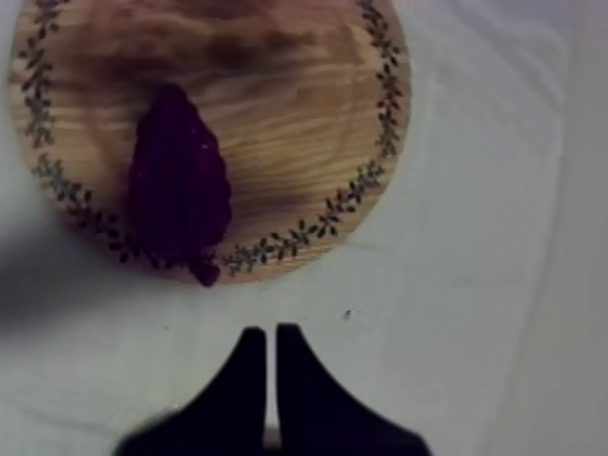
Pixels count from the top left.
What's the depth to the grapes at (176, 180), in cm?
26.7

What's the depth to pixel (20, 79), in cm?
25.1

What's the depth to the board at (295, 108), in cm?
33.4

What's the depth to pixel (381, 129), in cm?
35.6

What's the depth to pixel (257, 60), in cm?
31.8

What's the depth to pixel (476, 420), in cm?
47.6

